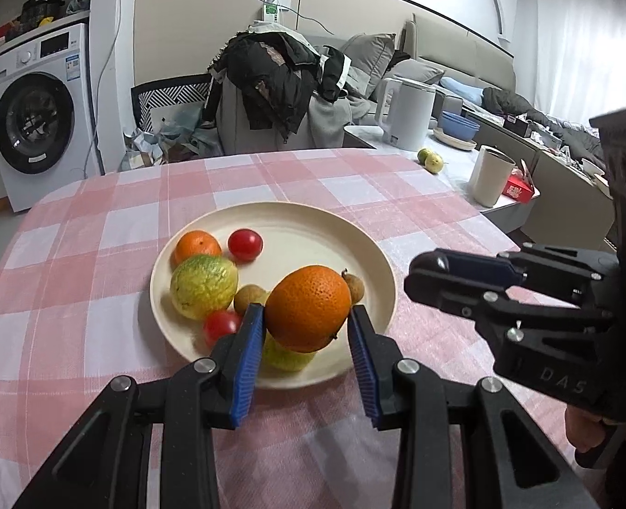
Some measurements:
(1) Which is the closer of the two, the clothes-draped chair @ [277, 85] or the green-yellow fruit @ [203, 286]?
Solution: green-yellow fruit
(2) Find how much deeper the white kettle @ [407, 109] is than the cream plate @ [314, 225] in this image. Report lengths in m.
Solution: 0.559
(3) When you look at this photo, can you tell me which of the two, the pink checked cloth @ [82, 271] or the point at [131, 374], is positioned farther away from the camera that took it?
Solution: pink checked cloth @ [82, 271]
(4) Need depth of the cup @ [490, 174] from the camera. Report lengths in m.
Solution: 0.688
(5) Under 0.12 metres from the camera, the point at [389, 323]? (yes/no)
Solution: No
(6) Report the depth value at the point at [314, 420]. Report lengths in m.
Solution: 0.189
